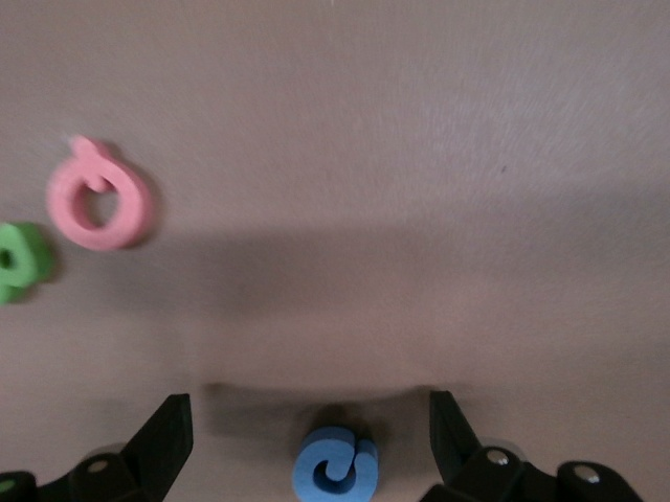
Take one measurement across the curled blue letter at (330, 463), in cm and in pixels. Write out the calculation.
Physical span: about 3.0 cm
Endpoints: (294, 463), (378, 463)
Span in the image = 378 - 294 = 84 px
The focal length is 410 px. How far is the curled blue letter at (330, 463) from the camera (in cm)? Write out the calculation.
Distance from the camera = focal length * physical span / span in the image = 410 * 3.0 / 84 = 14.6 cm
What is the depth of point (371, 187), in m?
0.140
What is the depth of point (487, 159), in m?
0.137
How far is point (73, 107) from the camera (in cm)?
14.2
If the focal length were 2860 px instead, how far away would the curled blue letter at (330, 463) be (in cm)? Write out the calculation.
Distance from the camera = focal length * physical span / span in the image = 2860 * 3.0 / 84 = 102.1 cm
